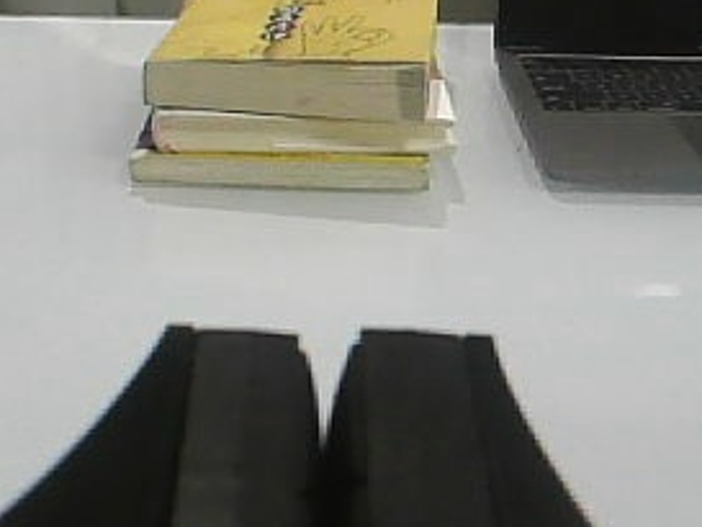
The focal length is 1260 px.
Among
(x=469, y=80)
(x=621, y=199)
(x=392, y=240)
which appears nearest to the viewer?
(x=392, y=240)

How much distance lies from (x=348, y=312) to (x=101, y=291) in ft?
0.352

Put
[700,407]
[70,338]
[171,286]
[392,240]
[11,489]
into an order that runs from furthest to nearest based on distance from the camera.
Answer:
[392,240]
[171,286]
[70,338]
[700,407]
[11,489]

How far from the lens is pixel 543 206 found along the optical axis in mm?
634

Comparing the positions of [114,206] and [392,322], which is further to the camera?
[114,206]

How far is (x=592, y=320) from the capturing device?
53.5 cm

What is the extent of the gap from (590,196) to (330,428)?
0.555 meters

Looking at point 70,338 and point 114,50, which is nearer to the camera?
point 70,338

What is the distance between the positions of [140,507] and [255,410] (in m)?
0.019

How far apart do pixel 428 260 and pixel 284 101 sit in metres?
0.119

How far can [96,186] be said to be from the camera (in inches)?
25.33

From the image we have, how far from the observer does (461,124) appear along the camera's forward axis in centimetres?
73.3

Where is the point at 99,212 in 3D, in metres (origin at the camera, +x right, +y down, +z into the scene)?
(-0.123, -0.025, 0.616)

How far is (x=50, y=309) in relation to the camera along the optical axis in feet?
1.746

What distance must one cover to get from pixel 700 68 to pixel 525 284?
0.316m

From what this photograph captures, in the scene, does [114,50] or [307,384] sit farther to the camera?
[114,50]

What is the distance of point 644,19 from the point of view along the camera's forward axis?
2.712 ft

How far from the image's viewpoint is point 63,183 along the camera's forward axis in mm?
645

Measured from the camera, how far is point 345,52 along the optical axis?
634 mm

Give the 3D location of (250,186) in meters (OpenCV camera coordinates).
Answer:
(-0.052, -0.040, 0.646)

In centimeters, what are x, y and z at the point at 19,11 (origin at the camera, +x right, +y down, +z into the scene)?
(-28.0, -21.2, 104.5)

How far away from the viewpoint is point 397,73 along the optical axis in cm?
61.9

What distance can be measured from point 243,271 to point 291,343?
452 mm
